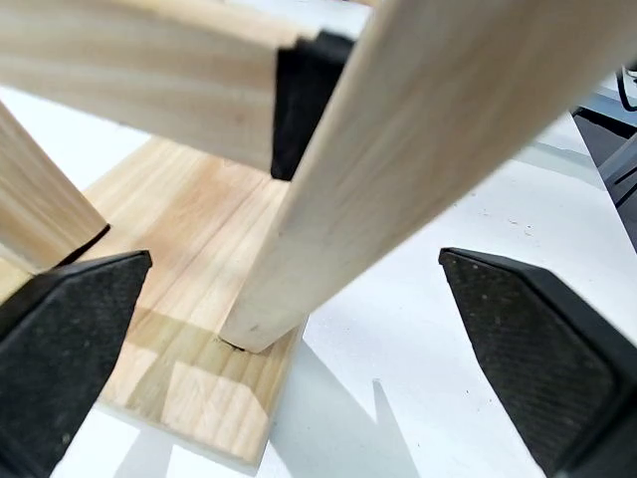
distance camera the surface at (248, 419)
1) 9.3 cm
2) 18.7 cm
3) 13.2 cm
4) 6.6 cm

3) 13.2 cm

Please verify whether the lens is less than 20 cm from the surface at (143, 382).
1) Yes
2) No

1) Yes

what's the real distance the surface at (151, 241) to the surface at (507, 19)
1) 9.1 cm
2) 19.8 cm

2) 19.8 cm

